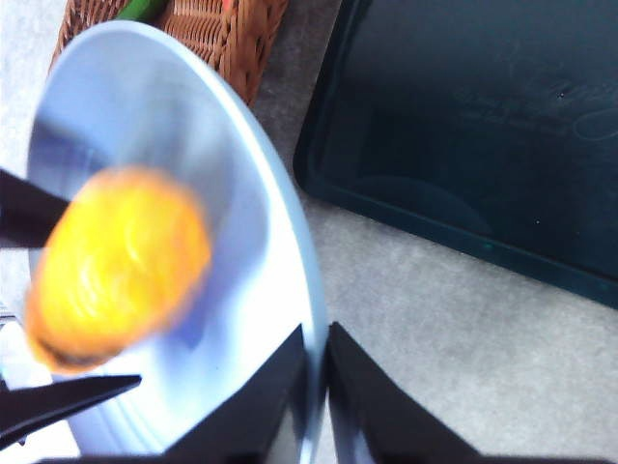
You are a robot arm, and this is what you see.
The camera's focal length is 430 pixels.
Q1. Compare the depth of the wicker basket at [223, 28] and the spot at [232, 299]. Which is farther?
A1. It's the wicker basket at [223, 28].

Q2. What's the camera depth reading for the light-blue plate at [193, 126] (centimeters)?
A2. About 15.2 cm.

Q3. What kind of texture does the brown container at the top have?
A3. A woven, wicker-like texture

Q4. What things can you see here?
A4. A pale blue-white dish, an orange-yellow object, black gripper fingers, a dark tray and part of a brown basket holding something green are on or above a grey surface.

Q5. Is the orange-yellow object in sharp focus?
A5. No, it looks blurry

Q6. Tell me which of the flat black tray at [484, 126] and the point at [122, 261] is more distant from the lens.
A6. the flat black tray

